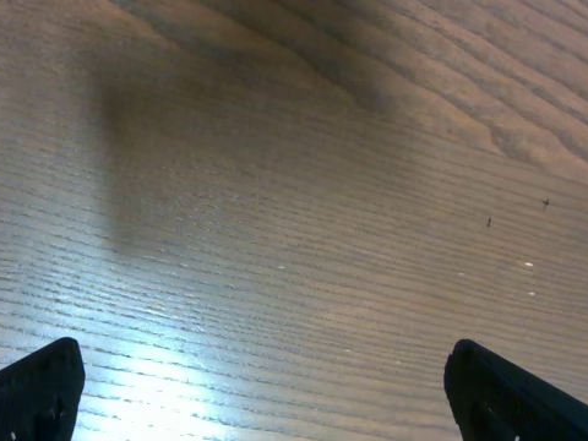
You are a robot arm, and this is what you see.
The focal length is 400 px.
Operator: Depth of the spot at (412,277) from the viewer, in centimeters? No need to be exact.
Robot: 21 centimeters.
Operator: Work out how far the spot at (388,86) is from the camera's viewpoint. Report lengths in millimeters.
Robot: 197 millimeters.
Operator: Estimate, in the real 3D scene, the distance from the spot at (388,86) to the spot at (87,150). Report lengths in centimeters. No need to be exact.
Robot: 14 centimeters.
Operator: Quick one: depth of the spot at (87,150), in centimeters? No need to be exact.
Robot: 16 centimeters.
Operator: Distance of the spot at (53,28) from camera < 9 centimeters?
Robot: No.
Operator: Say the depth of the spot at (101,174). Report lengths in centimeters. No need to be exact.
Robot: 16 centimeters.
